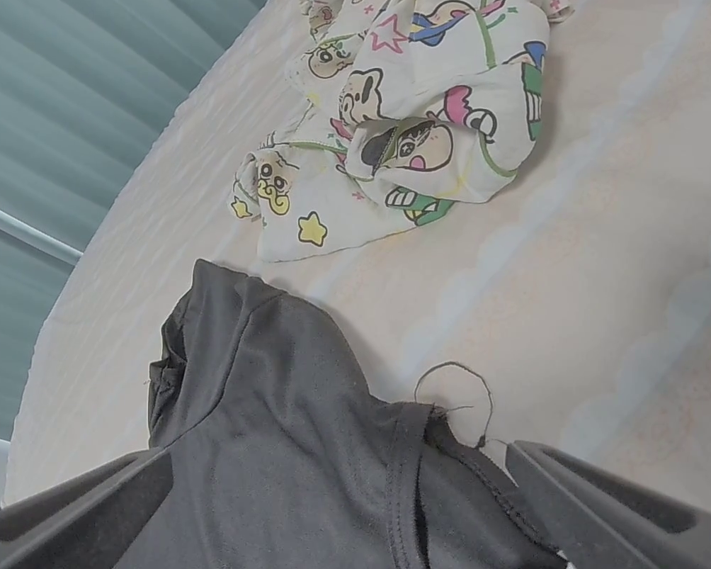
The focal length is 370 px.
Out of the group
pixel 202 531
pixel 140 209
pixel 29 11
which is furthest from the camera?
pixel 29 11

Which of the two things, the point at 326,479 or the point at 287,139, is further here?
the point at 287,139

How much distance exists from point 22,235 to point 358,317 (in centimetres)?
169.8

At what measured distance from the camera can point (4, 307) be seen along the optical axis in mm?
1262

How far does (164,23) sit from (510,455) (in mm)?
1538

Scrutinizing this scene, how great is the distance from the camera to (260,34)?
0.694 metres

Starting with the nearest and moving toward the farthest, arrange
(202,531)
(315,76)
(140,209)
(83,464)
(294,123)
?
(202,531)
(315,76)
(294,123)
(83,464)
(140,209)

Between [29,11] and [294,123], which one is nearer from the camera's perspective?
[294,123]

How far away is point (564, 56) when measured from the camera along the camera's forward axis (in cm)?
18.0

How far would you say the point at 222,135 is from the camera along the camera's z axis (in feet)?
1.690

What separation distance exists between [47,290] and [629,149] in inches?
76.53

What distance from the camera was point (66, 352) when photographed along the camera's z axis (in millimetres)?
652

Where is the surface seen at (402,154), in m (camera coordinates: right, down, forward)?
(0.026, -0.068, 0.188)

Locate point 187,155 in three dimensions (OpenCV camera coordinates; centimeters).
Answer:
(-30.8, -23.7, 61.2)

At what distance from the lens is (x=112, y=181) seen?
4.113ft

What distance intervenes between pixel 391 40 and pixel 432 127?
0.053m

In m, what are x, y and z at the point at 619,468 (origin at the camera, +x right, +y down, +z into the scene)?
(0.090, 0.062, 0.103)

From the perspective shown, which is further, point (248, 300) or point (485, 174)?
point (248, 300)

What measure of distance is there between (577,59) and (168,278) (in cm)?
43.6

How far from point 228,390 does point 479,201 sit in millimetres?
179

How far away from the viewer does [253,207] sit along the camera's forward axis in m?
0.283

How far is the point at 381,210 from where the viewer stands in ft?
0.663

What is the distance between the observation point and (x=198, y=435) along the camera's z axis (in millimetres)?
230
